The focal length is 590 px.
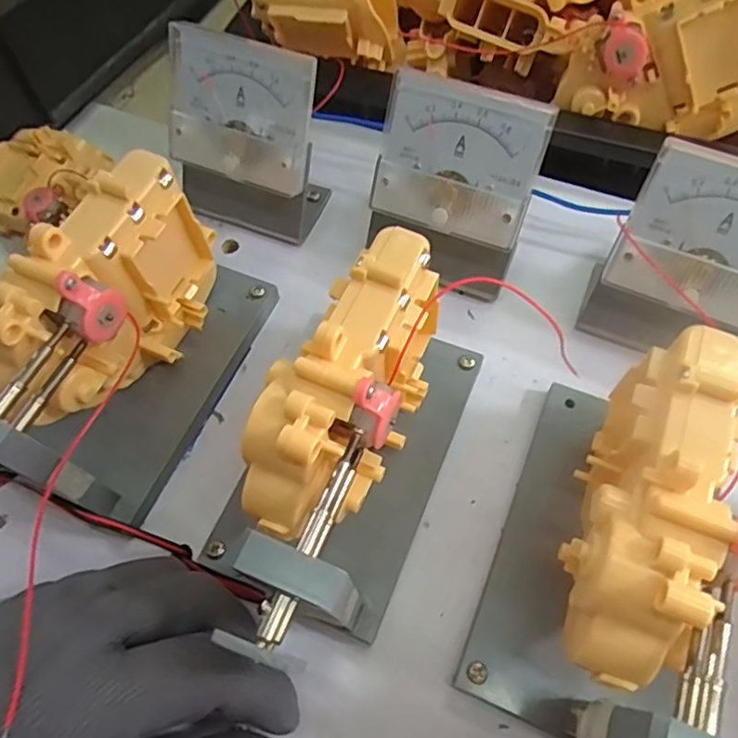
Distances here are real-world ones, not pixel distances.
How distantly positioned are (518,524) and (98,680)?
0.143 m

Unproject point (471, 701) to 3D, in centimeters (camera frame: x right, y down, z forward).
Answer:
(3.5, 11.2, 19.8)

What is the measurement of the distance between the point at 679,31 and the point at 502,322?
15.2 cm

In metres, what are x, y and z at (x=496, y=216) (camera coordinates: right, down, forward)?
(0.052, -0.063, 0.242)

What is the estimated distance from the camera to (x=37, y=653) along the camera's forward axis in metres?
0.154

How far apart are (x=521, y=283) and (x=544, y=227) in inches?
1.34

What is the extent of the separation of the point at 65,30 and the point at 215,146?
0.811 feet

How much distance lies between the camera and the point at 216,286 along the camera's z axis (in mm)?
264

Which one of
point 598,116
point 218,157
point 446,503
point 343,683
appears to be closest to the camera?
point 343,683

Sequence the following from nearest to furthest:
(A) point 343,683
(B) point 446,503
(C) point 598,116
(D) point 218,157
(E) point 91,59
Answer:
(A) point 343,683 → (B) point 446,503 → (D) point 218,157 → (C) point 598,116 → (E) point 91,59

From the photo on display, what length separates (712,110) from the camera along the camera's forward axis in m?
0.274

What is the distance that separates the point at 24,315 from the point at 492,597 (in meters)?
0.177

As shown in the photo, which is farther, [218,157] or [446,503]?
[218,157]

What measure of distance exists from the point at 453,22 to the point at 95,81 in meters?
0.272

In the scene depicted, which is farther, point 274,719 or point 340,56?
point 340,56

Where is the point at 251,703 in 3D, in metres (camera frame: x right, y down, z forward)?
(-0.033, 0.095, 0.168)

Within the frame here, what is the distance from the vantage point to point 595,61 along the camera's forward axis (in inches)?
11.07

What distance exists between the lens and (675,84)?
27.9 centimetres

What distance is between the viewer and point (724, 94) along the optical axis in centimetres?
27.2

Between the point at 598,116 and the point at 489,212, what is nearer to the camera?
the point at 489,212

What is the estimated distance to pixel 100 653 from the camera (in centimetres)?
15.9

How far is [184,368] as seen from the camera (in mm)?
256

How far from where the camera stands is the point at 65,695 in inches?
5.92
